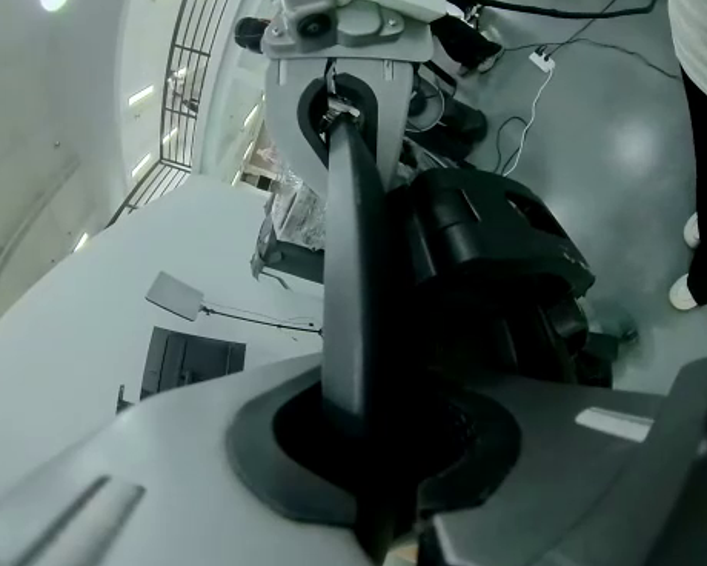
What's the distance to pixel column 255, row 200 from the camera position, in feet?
9.2 feet

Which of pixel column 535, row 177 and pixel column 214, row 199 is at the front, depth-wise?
pixel column 535, row 177

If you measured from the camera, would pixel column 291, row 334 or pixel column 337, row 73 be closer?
pixel column 337, row 73

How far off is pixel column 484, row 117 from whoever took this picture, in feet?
3.8 feet

